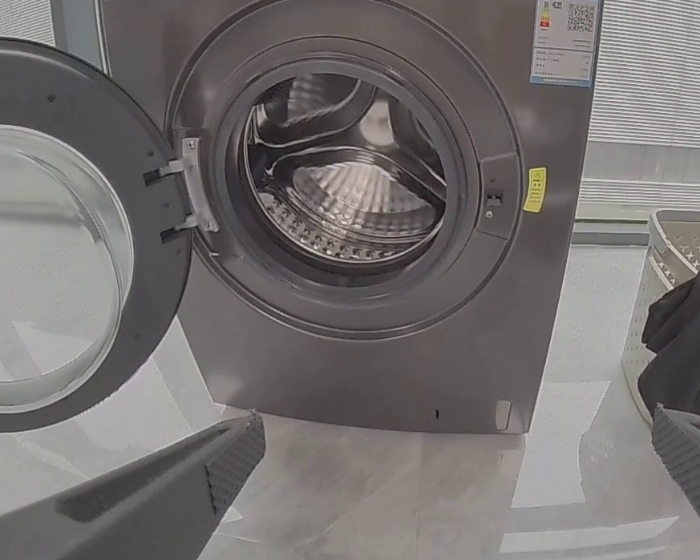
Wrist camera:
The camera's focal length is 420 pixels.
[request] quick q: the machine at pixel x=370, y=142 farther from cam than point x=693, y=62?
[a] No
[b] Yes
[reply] [a] No
